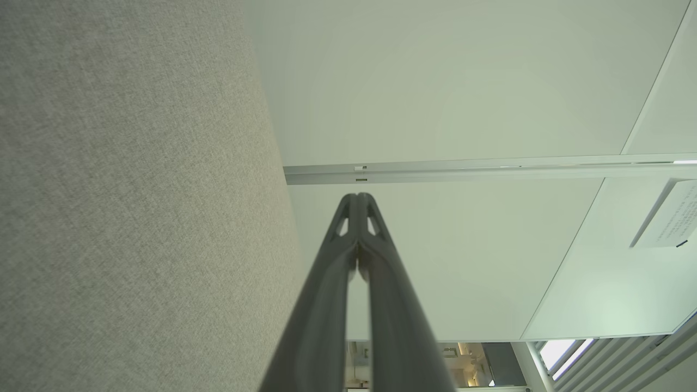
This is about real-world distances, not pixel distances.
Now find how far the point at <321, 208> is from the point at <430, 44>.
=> approximately 54.1 cm
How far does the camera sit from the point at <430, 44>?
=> approximately 57.2 cm
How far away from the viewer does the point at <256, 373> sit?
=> approximately 30.8 cm
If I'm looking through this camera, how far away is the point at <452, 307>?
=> approximately 106.0 cm
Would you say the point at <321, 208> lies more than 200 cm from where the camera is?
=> no
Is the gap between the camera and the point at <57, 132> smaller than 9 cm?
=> no
